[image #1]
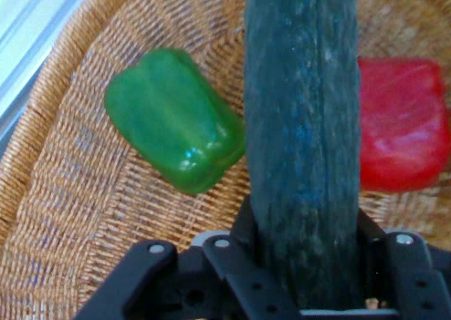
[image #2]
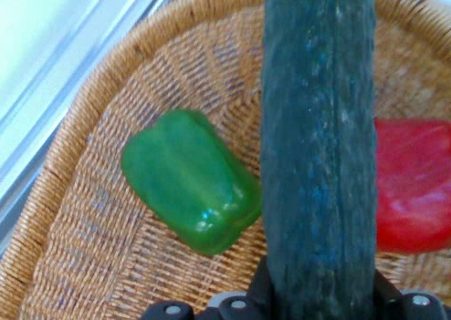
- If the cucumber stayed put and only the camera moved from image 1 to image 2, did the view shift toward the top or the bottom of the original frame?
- The top
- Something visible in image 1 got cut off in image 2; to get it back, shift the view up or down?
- Down
